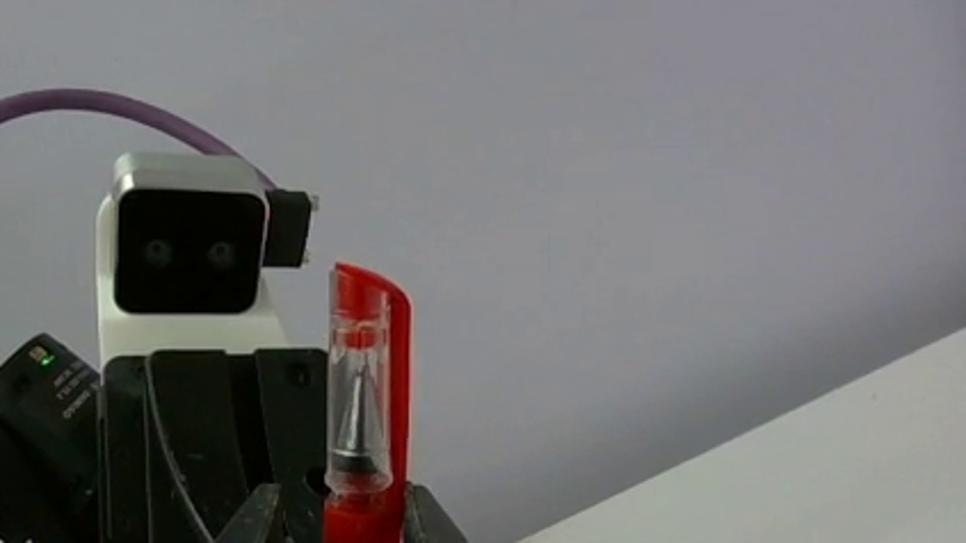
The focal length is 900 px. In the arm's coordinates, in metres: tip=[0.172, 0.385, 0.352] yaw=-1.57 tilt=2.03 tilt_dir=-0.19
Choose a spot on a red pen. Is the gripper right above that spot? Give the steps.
Red pen: pixel (366, 325)
Where the gripper would land: below the picture
Error right in the picture: about 0.016 m
Error up in the picture: about -0.003 m
Picture right, in the arm's axes = (cos(yaw), sin(yaw)) = (cos(-1.57), sin(-1.57)) = (0.001, -1.000)
Picture up, in the arm's axes = (-sin(yaw), cos(yaw)) = (1.000, 0.001)
Move = error right * picture right + error up * picture up = 0.016 * (0.001, -1.000) + (-0.003) * (1.000, 0.001) = (-0.003, -0.016) m
Goal = tip + move = (0.172, 0.385) + (-0.003, -0.016) = (0.169, 0.369) m
Length of the move = sqrt((-0.003)^2 + (-0.016)^2) = 0.016 m
Lined up (within 0.02 m)? 0.016 < 0.02, so yes
